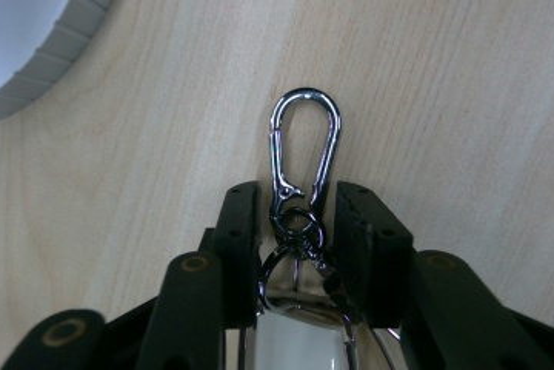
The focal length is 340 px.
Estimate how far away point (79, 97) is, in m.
0.114
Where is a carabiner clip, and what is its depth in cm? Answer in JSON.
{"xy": [288, 191], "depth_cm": 10.2}
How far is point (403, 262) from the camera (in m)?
0.069
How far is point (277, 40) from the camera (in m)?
0.104
